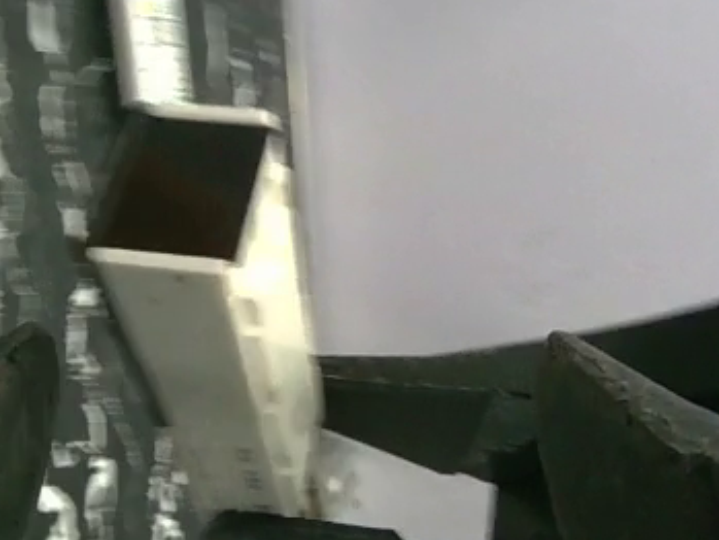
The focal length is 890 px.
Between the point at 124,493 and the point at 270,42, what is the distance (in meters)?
0.39

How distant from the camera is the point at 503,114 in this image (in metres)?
0.79

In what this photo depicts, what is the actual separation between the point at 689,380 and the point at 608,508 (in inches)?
2.90

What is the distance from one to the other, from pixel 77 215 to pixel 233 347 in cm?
35.4

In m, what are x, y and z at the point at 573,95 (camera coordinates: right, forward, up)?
(0.181, 0.766, 0.149)

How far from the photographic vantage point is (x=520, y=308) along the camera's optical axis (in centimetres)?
80.8

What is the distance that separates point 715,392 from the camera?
178 mm

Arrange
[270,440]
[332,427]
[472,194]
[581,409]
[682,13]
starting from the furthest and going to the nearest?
[472,194] → [682,13] → [332,427] → [270,440] → [581,409]

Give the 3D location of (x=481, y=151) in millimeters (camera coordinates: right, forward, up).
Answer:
(106, 797, 106)

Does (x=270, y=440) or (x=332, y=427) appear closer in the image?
(x=270, y=440)

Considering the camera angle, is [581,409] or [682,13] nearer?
[581,409]

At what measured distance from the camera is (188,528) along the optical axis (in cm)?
57.8

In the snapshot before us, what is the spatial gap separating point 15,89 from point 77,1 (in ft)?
0.25

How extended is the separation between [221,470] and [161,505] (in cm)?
40.1

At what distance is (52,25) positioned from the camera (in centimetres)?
44.5

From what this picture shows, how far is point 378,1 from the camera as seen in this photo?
806 millimetres

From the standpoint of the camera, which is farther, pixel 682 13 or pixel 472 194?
pixel 472 194

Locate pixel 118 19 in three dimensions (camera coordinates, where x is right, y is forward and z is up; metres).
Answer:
(-0.134, 0.481, 0.139)

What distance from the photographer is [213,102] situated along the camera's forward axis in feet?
2.03

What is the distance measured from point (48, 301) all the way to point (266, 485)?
30.2cm

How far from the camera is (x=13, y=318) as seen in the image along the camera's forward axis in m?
0.42

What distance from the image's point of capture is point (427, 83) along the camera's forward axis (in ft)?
2.64

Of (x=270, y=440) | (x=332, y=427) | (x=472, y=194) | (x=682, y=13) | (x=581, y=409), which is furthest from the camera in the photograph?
(x=472, y=194)
